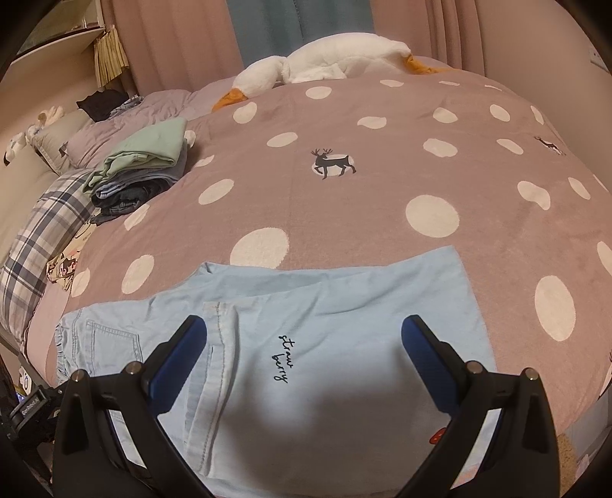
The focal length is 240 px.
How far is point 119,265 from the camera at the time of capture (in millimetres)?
301

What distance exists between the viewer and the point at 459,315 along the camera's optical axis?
0.488 ft

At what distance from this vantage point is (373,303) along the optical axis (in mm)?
169

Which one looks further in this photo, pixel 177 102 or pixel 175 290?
pixel 177 102

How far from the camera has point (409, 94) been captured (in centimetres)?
45.9

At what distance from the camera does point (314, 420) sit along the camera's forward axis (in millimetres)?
132

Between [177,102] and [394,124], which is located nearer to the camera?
[394,124]

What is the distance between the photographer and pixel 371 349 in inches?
6.21

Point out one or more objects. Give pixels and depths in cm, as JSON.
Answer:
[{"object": "light blue denim pants", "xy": [306, 345], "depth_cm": 16.8}, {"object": "pink polka-dot bedspread", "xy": [383, 184], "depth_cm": 29.5}]

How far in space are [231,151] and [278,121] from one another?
0.139 metres

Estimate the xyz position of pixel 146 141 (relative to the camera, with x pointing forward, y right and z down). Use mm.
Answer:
(373, -341, -231)

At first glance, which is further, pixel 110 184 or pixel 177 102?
pixel 177 102

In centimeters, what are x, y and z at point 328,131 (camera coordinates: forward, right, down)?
(45.5, 4.6, -25.4)

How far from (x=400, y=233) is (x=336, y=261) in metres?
0.075

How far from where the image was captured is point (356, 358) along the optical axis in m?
0.156

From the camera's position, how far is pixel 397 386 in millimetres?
136

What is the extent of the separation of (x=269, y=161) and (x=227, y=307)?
30.7 centimetres

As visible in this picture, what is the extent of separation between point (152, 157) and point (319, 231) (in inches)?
15.61
